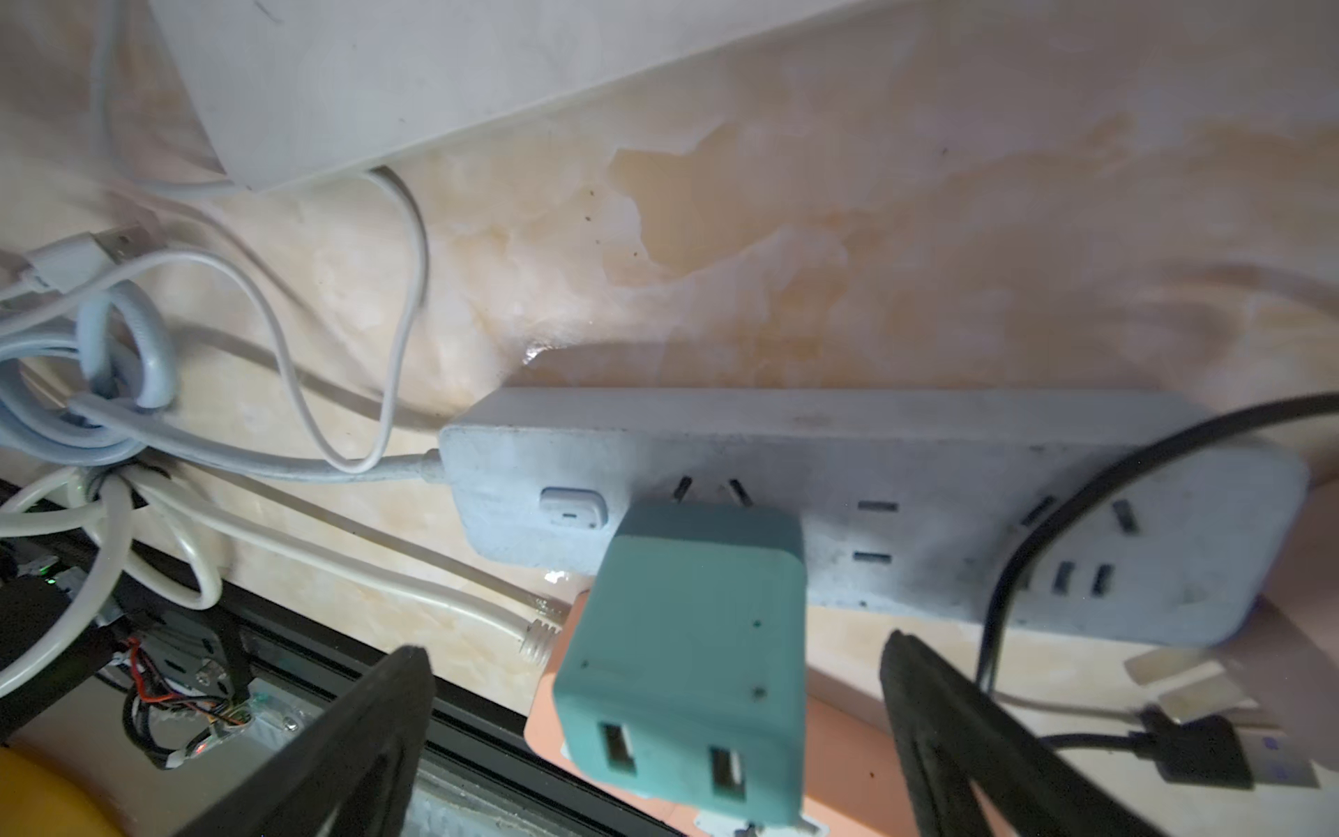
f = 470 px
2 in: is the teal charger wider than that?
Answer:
no
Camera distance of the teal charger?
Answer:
2.9 in
